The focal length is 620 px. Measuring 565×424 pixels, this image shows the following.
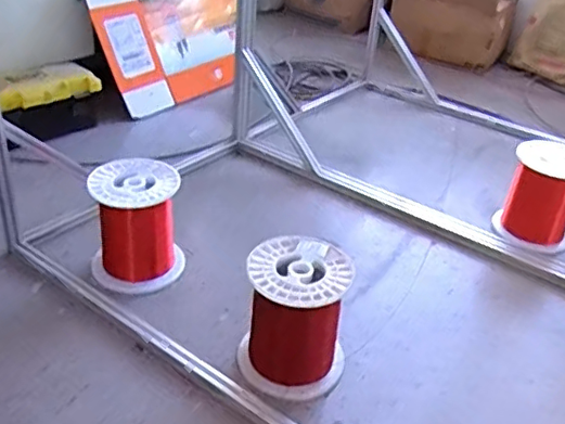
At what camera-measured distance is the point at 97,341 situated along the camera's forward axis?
125.9cm

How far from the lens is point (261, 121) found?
6.459ft

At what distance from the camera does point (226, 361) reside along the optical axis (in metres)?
1.214

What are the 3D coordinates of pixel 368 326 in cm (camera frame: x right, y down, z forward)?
(18.4, 24.7, 132.8)

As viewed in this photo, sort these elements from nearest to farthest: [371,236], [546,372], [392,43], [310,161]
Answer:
[546,372], [371,236], [310,161], [392,43]

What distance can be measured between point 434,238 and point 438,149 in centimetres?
53.4

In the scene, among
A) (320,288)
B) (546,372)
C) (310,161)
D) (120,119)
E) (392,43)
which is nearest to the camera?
(320,288)

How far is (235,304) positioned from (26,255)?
0.514 m

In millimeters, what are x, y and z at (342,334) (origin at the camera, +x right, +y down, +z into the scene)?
(123, 253, 1276)

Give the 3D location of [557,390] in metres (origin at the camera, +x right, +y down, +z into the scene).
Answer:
(0.554, 0.360, 1.241)

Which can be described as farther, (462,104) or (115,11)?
(462,104)

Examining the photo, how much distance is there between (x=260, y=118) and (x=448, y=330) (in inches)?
36.99

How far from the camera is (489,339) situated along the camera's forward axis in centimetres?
133.3

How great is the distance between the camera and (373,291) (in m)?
1.437

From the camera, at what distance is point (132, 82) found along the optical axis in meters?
2.081

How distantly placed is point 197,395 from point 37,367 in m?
0.320

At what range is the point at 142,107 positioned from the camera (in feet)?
6.854

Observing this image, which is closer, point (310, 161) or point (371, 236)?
point (371, 236)

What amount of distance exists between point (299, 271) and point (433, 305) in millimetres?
436

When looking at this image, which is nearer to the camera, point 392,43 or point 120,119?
point 120,119

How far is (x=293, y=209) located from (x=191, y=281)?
1.247 feet

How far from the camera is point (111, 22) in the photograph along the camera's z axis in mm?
2039

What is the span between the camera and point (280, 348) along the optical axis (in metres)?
1.126
